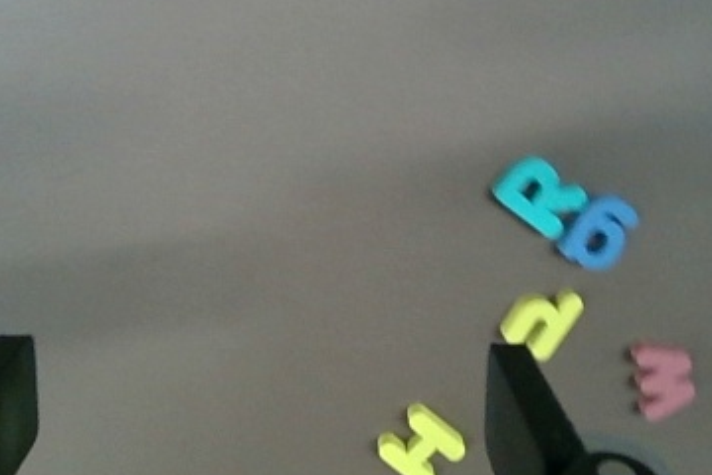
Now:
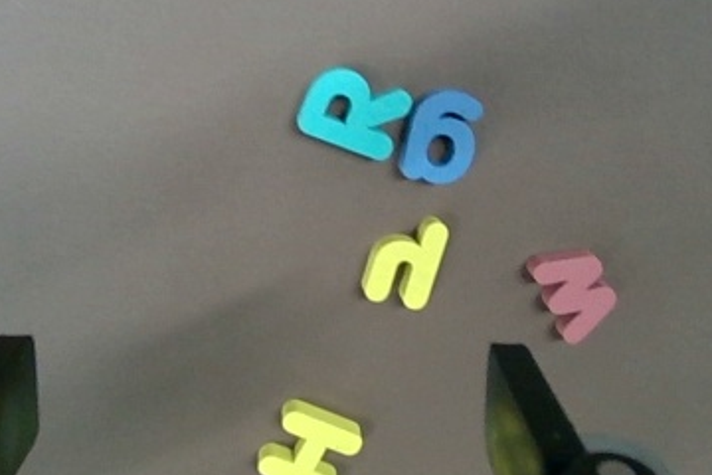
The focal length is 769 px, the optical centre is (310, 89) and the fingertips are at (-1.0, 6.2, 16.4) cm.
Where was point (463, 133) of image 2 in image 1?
[617, 234]
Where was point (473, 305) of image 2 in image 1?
[582, 368]
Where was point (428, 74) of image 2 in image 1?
[602, 181]
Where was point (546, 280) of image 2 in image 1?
[644, 364]
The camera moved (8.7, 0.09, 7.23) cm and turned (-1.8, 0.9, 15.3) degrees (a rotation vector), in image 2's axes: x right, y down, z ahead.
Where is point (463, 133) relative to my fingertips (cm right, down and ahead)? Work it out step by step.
Match in image 1: (617, 234)
Lens distortion: small
Corrected for the turn = (617, 234) rotated by (1.8, -0.9, -15.3) degrees = (626, 125)
Shift in x = 626 − 463 = 163 px
Pixels from centre = 626 − 310 = 316 px
Depth = (focal length × move right − pixels from centre × move ahead) ÷ shift = (769 × 8.7 − 316 × 7.23) ÷ 163 = (6690.3 − 2284.68) ÷ 163 = 4405.62 ÷ 163 = 27.0 cm
Right of the camera = (x − centre x) × depth ÷ focal length = (463 − 310) × 27.0 ÷ 769 = 5.4 cm
Down from the camera = (y − centre y) × depth ÷ focal length = (133 − 89) × 27.0 ÷ 769 = 1.5 cm
Offset = (right, down, depth) − fingertips = (5.4, 1.5, 27.0) − (-1.0, 6.2, 16.4) = (6.4, -4.7, 10.6) cm
Between the fingers? no
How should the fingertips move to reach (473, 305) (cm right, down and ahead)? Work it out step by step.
Match in image 1: (582, 368)
Lens distortion: small
Corrected for the turn = (582, 368) rotated by (1.8, -0.9, -15.3) degrees = (626, 261)
Shift in x = 626 − 473 = 153 px
Pixels from centre = 626 − 310 = 316 px
Depth = (focal length × move right − pixels from centre × move ahead) ÷ shift = (769 × 8.7 − 316 × 7.23) ÷ 153 = (6690.3 − 2284.68) ÷ 153 = 4405.62 ÷ 153 = 28.8 cm
Right of the camera = (x − centre x) × depth ÷ focal length = (473 − 310) × 28.8 ÷ 769 = 6.1 cm
Down from the camera = (y − centre y) × depth ÷ focal length = (305 − 89) × 28.8 ÷ 769 = 8.1 cm
Offset = (right, down, depth) − fingertips = (6.1, 8.1, 28.8) − (-1.0, 6.2, 16.4) = (7.1, 1.9, 12.4) cm
Between the fingers? no
